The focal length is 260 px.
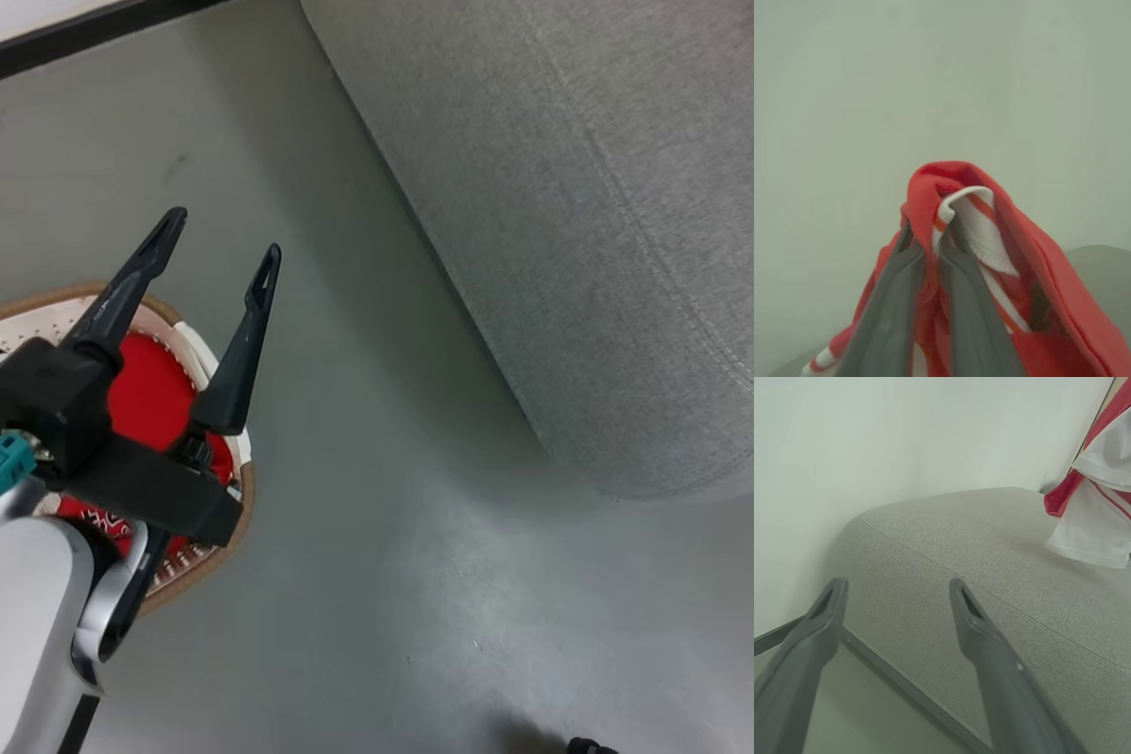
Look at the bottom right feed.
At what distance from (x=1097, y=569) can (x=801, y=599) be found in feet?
1.917

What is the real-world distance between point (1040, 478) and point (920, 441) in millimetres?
1206

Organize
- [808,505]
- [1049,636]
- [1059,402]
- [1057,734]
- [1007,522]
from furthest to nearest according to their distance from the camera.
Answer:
[1059,402] → [1007,522] → [808,505] → [1049,636] → [1057,734]

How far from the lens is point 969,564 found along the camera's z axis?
394 millimetres

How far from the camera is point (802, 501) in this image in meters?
0.406

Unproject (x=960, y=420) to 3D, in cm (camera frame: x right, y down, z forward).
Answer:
(4.9, -38.6, 69.9)

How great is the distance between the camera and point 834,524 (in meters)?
0.498

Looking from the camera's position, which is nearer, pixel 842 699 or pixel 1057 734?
pixel 1057 734

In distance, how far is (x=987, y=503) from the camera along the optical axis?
681 millimetres

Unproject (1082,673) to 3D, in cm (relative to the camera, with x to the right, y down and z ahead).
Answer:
(16.8, 13.0, 32.4)

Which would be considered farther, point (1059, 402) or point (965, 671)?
point (1059, 402)

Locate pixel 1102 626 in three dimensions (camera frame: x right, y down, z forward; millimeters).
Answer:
(207, 80, 360)

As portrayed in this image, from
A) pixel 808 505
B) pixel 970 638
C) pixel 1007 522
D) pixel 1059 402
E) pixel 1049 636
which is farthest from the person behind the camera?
pixel 1059 402

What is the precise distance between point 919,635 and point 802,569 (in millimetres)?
281

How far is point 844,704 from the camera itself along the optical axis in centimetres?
45.2

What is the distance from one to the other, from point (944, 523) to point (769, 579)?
1.115ft

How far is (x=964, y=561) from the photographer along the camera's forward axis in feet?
1.303

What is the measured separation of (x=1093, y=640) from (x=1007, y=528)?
0.850 feet

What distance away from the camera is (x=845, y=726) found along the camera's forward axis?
42.2 centimetres

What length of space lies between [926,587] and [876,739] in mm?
302

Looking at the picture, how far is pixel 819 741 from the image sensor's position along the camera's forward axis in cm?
38.3

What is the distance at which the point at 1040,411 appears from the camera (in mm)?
1134

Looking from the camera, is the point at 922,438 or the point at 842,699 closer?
the point at 842,699
